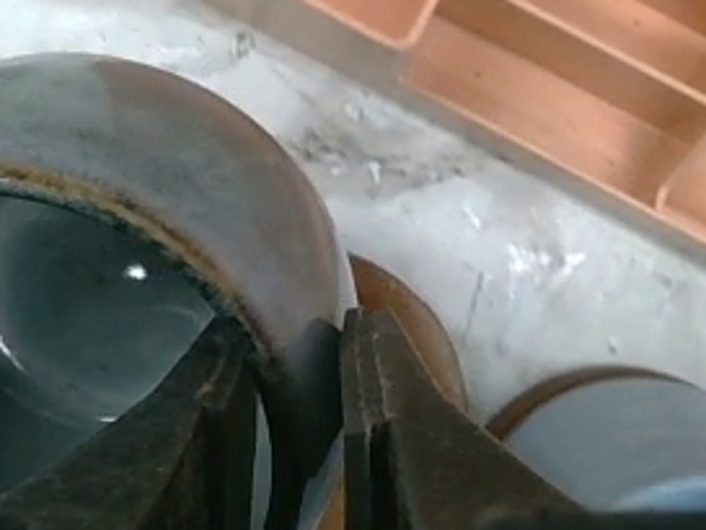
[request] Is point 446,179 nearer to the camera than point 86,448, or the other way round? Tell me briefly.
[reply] Point 86,448, by the look of it.
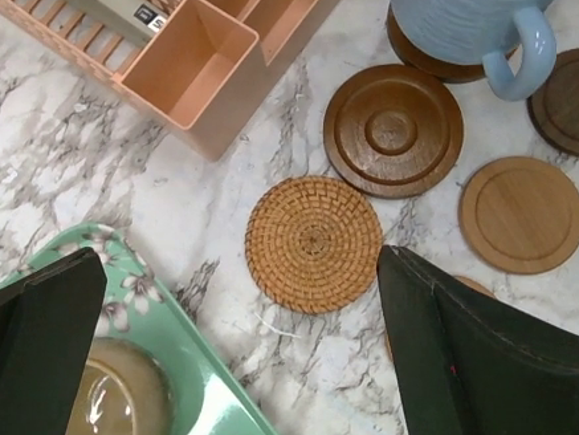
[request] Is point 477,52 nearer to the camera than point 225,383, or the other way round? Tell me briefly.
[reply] Point 477,52, by the look of it.
